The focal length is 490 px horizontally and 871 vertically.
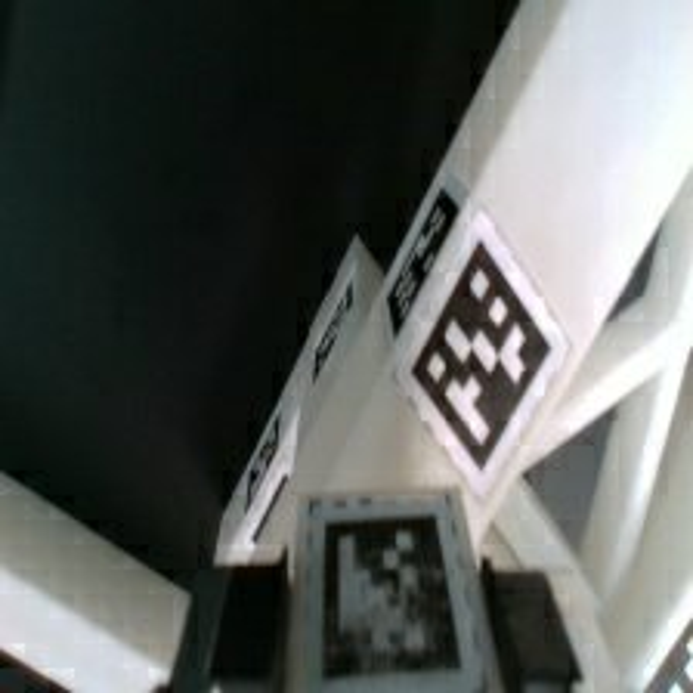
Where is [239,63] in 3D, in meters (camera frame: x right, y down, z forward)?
(-0.041, -0.058, 0.182)

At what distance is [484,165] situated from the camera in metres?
0.09

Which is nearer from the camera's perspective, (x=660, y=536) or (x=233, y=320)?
(x=660, y=536)

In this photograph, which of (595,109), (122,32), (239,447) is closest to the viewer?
(595,109)

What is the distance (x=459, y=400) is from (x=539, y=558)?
0.110 ft

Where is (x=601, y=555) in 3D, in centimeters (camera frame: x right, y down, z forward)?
(5.8, 2.8, 11.4)

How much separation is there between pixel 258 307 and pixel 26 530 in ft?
0.35

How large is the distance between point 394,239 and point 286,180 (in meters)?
0.04

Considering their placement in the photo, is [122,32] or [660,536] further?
[122,32]

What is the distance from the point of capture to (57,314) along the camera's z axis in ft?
0.65

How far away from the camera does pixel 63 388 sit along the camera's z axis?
20.2cm

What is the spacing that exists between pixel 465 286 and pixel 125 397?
16.1 cm

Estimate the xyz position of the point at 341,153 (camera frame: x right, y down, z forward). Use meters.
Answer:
(-0.004, -0.041, 0.187)

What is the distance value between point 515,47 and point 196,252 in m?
0.13

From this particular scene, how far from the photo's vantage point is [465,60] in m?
0.18

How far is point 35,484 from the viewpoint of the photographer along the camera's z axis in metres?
0.21

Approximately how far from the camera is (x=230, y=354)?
7.87 inches

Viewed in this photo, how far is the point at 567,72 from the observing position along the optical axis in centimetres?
8.5

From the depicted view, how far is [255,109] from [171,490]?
0.321 feet

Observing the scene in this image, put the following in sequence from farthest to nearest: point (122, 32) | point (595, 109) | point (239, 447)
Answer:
point (239, 447) → point (122, 32) → point (595, 109)

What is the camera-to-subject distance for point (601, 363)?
0.11m

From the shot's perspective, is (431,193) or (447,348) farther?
(431,193)

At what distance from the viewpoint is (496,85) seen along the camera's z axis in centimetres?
10.2
